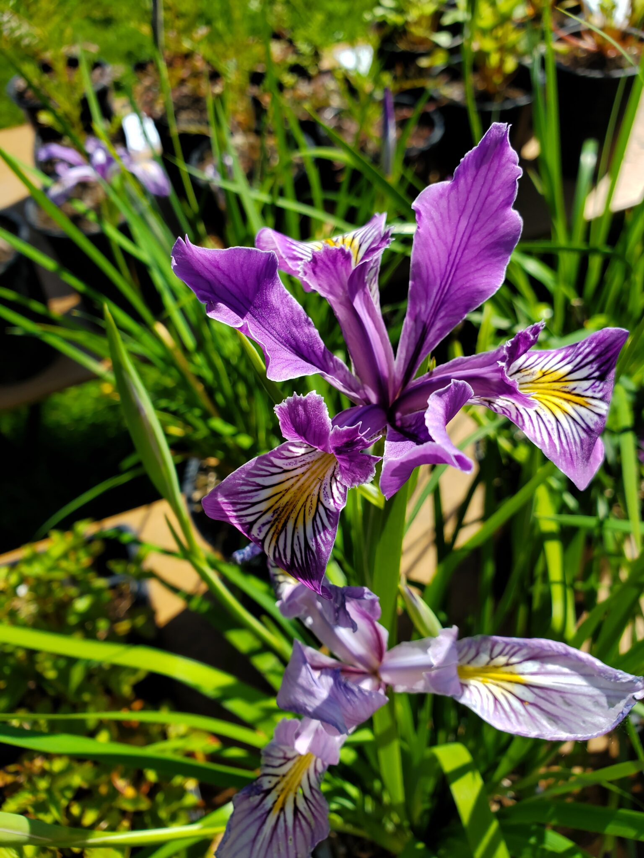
<question>What is the depth value of the green flower stem at [388, 620]?
A) 13.0 centimeters
B) 18.8 centimeters</question>
<answer>B)</answer>
<question>8.3 centimeters: is the iris petal at [566, 400] farther than that from the camera?
A) Yes
B) No</question>
<answer>A)</answer>
<question>I'd like the distance from the camera to the sunlit grass blade at [484, 534].
A) 21.2 centimeters
B) 87.4 centimeters
C) 177.3 centimeters
D) 43.1 centimeters</question>
<answer>A)</answer>
<question>What distance separates the upright purple standard petal at [460, 246] from the camera?
A) 30.3 centimeters
B) 9.0 centimeters
C) 16.5 centimeters</question>
<answer>C)</answer>
<question>How far off is point [389, 368] from whoever took this picture?
A) 18.2 centimeters
B) 33.2 centimeters</question>
<answer>A)</answer>
